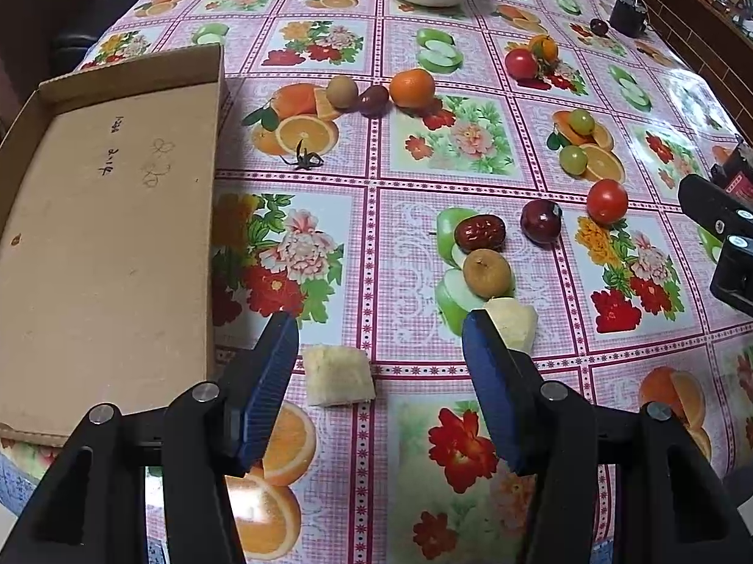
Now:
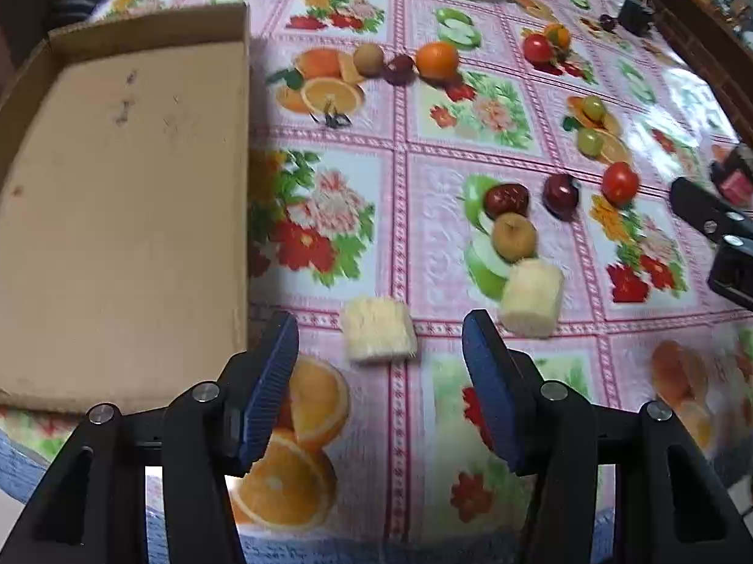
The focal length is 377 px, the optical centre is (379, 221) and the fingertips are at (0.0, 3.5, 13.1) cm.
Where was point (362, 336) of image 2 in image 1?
[319, 383]
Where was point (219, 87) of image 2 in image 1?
[194, 132]
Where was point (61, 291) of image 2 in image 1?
[54, 334]
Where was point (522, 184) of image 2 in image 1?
[497, 214]
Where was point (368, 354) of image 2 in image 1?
[328, 400]
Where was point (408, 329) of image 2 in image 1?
[364, 376]
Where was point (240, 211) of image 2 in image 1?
[206, 263]
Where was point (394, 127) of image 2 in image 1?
[367, 162]
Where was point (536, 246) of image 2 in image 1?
[512, 279]
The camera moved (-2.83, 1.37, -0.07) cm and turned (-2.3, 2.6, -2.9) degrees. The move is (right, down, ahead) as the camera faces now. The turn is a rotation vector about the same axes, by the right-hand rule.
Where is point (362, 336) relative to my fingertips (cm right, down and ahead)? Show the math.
Match in image 1: (319, 383)
Lens distortion: too large to triangulate
Estimated depth ≈ 14.9 cm
Right of the camera ≈ -0.7 cm
Down from the camera ≈ 4.7 cm
Offset = (right, down, depth) − fingertips = (-0.7, 4.7, 14.9) − (0.0, 3.5, 13.1) = (-0.7, 1.2, 1.8) cm
Would closing now pinch that exact spot? maybe
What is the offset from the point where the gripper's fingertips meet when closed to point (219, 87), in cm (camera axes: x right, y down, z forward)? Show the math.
Match in image 1: (194, 132)
Lens distortion: large, but it has little effect on this depth
Corrected for the turn = (194, 132) rotated by (2.3, -2.6, 2.9) degrees = (175, 103)
Disparity in x = 175 − 219 = -44 px
Pixels from centre = 175 − 379 = -204 px
Depth = (focal length × move right − pixels from centre × move ahead) / disparity = (377 × (-2.83) − (-204) × (-0.07)) / (-44) = (-1066.91 − 14.28) / (-44) = -1081.19 / (-44) = 24.6 cm
Right of the camera ≈ -11.7 cm
Down from the camera ≈ -9.8 cm
Offset = (right, down, depth) − fingertips = (-11.7, -9.8, 24.6) − (0.0, 3.5, 13.1) = (-11.7, -13.3, 11.5) cm
Would closing now pinch that exact spot? no
